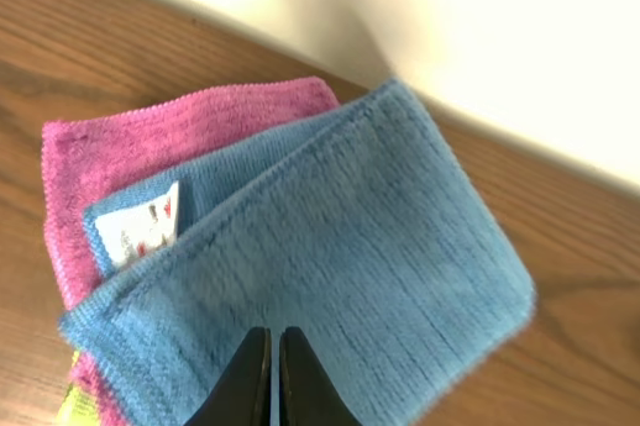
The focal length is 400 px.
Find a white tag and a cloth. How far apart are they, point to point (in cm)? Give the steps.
White tag: pixel (136, 229), depth ≈ 14.7 cm
Cloth: pixel (341, 242), depth ≈ 14.4 cm
Gap across the image ≈ 7.5 cm
Depth gap = 14.7 - 14.4 = 0.3 cm
Straight-line distance = sqrt(gap across the image^2 + depth gap^2) = sqrt(7.5^2 + 0.3^2) = 7.5 cm
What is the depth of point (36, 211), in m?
0.237
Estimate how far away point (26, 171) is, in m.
0.240
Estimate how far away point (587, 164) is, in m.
0.320
